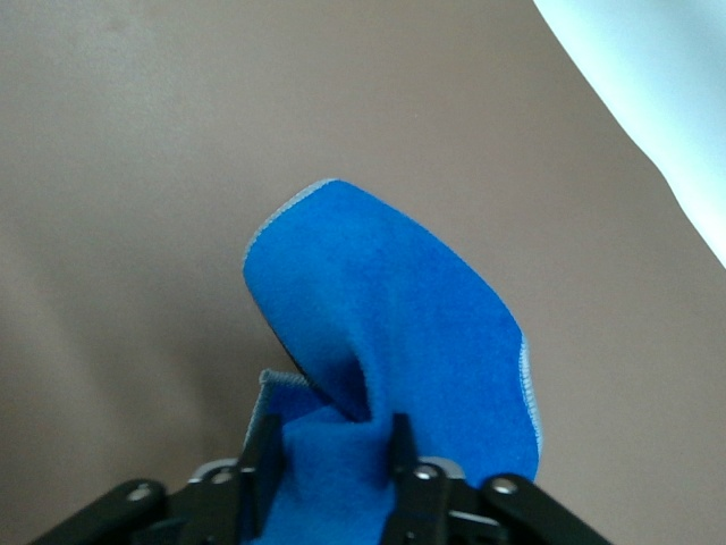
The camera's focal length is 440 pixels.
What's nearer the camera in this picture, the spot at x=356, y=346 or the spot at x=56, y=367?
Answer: The spot at x=356, y=346.
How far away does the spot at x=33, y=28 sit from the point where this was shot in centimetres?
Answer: 22.7 cm.
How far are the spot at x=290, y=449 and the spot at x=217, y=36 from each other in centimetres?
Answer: 22.1 cm.
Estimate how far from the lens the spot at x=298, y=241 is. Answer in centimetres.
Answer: 19.9 cm.
